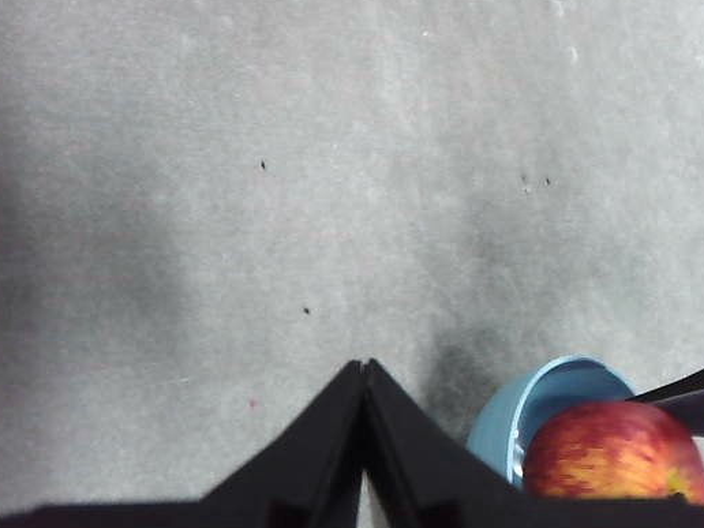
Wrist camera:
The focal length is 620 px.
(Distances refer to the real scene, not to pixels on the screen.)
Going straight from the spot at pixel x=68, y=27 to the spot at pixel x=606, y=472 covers 28.4 cm.
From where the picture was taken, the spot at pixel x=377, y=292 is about 31.4 cm away.
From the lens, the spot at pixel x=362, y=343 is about 30.1 cm away.
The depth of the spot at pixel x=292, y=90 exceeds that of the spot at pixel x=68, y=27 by 5.7 cm.
